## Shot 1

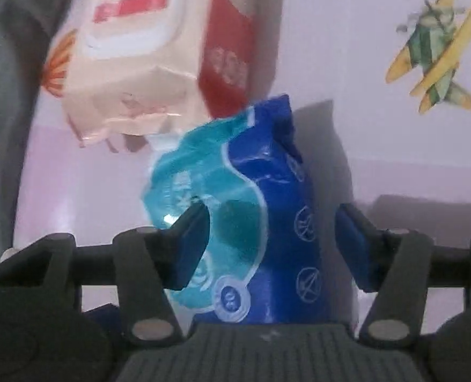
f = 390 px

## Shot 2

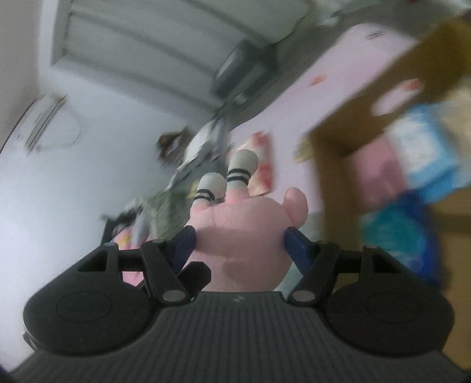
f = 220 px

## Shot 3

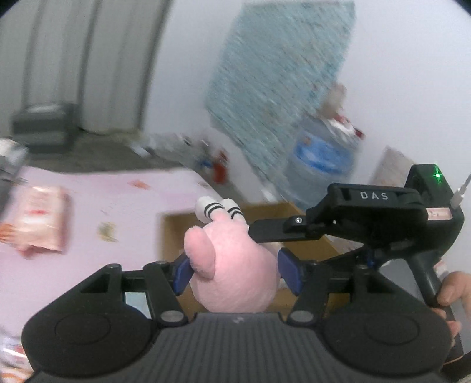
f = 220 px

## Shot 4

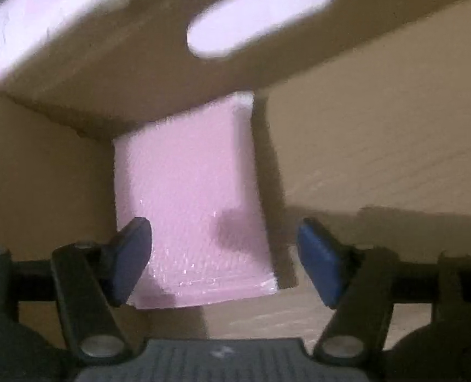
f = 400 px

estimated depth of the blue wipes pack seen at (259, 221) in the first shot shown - 164 millimeters
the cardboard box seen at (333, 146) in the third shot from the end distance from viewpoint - 310 millimeters
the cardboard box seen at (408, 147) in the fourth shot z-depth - 189 millimeters
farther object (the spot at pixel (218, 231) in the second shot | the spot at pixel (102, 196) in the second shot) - the spot at pixel (102, 196) in the second shot
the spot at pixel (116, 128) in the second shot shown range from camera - 2664 millimeters
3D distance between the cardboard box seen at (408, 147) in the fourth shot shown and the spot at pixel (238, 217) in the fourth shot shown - 91 millimeters
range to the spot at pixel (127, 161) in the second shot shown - 2633 millimeters
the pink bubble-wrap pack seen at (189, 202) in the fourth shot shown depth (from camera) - 212 millimeters
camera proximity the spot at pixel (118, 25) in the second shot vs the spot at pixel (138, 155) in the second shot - the spot at pixel (118, 25) in the second shot
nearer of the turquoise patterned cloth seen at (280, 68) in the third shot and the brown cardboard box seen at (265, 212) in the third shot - the brown cardboard box
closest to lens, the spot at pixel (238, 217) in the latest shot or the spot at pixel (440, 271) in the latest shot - the spot at pixel (440, 271) in the latest shot
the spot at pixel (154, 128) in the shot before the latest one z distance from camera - 1954 millimeters
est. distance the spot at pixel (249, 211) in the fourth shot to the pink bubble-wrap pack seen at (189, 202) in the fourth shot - 33 millimeters
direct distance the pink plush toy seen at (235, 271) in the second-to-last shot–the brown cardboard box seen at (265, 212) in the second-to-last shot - 351 millimeters
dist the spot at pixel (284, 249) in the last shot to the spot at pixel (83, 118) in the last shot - 131 millimeters
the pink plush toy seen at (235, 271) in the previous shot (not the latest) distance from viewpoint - 140 millimeters
